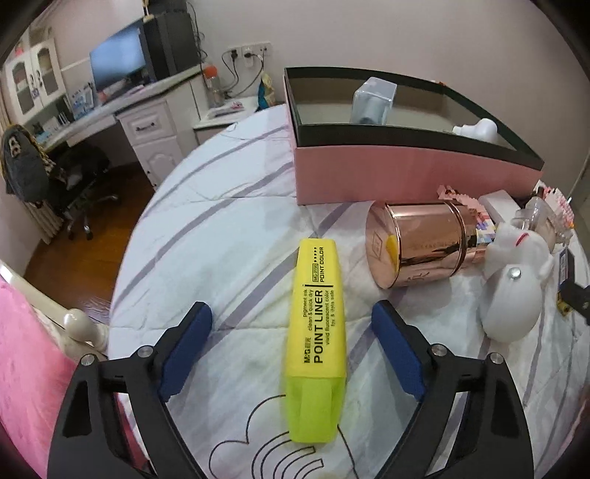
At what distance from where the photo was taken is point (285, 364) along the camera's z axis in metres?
0.09

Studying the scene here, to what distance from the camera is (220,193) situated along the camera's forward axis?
168mm

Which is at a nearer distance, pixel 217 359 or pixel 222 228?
pixel 217 359

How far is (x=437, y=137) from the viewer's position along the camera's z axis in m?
0.11

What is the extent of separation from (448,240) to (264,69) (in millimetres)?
1366

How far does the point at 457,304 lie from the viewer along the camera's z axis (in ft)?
0.33

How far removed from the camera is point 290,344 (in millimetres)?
89

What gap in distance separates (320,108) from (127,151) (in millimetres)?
1958

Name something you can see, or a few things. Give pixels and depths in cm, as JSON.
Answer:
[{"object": "striped bed sheet", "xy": [221, 235], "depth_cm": 14.1}]

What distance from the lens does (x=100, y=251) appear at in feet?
3.54

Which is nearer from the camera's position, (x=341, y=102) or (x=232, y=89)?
(x=341, y=102)

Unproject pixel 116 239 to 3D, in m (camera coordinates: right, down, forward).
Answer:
(-1.091, -0.018, 1.124)

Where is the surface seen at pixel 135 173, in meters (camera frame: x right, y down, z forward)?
(-1.320, -0.591, 1.559)

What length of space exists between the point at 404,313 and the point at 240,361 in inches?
3.36

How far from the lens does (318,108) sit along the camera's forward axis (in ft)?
0.87

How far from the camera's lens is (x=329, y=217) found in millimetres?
147

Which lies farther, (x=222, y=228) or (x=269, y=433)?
(x=222, y=228)

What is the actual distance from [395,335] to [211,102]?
1.38m
